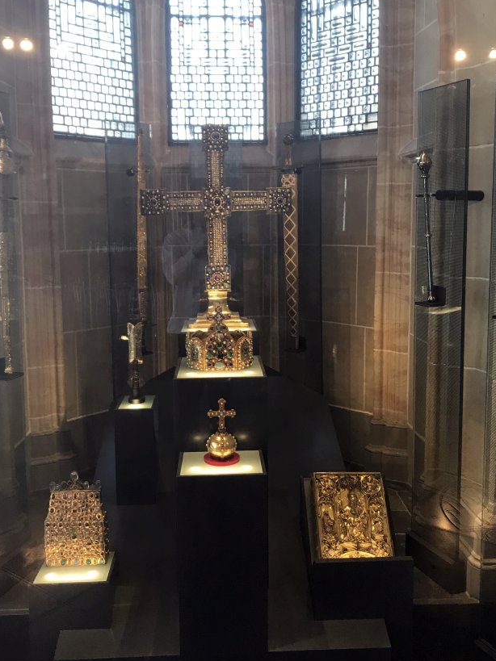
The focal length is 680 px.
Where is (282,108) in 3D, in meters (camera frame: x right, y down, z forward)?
(0.31, -1.98, 6.00)

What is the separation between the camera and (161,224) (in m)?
5.14

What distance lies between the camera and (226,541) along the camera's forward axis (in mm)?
2898

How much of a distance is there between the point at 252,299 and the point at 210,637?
111 inches

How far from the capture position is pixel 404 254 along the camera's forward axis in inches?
212

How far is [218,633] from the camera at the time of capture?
296 centimetres

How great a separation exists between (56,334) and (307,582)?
2.92 meters

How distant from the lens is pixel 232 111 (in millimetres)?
6137

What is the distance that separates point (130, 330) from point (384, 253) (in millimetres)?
2330

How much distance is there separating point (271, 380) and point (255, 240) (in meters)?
1.11

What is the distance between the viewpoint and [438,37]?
420 centimetres

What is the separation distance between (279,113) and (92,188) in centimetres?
180

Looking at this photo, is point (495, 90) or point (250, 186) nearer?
point (495, 90)

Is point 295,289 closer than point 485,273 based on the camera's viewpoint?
No

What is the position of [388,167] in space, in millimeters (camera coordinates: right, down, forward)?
(1114, -1290, 5346)

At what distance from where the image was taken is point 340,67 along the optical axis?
5758 mm

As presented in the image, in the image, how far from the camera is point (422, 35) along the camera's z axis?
16.2ft

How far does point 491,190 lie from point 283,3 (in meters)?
3.32

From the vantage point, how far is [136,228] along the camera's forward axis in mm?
5049

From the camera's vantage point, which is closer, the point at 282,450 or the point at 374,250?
the point at 282,450

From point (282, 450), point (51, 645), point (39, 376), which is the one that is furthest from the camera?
point (39, 376)

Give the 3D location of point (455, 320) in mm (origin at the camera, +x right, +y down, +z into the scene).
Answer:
(1110, -53, 3661)

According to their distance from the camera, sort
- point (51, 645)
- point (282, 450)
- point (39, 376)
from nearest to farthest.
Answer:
1. point (51, 645)
2. point (282, 450)
3. point (39, 376)
